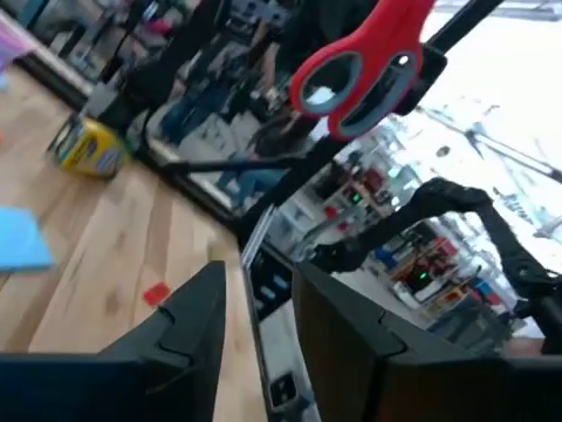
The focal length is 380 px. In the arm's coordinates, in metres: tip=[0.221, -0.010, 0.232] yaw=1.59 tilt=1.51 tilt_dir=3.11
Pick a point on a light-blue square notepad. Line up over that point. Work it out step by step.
Light-blue square notepad: at (4, 236)
Going straight down, the gripper lands: below the image
Gap right in the image ≈ -0.096 m
Gap up in the image ≈ 0.246 m
Image right, in the arm's axes = (cos(yaw), sin(yaw)) = (cos(1.59), sin(1.59)) = (-0.019, 1.000)
Image up, in the arm's axes = (-sin(yaw), cos(yaw)) = (-1.000, -0.019)
Move = gap right · image right + gap up · image up = -0.096 · (-0.019, 1.000) + 0.246 · (-1.000, -0.019) = (-0.244, -0.101) m
New position = tip + move = (0.221, -0.010) + (-0.244, -0.101) = (-0.023, -0.111) m
Length of the move = √((-0.244)² + (-0.101)²) = 0.264 m
Lined up before moving (within 0.02 m)? 0.264 ≥ 0.02, so no
